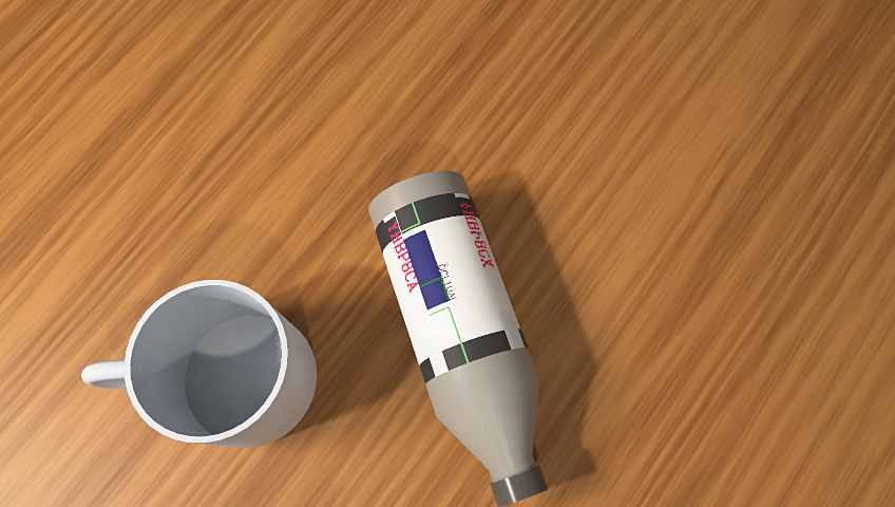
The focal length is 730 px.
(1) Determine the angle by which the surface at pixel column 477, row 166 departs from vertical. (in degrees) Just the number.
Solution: 90
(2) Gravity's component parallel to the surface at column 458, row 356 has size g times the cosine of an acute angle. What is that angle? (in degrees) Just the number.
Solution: 72
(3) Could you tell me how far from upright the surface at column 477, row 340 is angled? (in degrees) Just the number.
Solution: 85
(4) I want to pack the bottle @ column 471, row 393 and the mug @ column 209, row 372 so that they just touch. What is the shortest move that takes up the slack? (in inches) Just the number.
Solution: 2.4
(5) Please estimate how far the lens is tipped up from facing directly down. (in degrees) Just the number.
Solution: 17
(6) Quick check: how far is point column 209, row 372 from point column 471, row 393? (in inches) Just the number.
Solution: 6.8
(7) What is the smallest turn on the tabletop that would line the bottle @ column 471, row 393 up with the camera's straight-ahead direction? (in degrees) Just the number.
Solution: 17
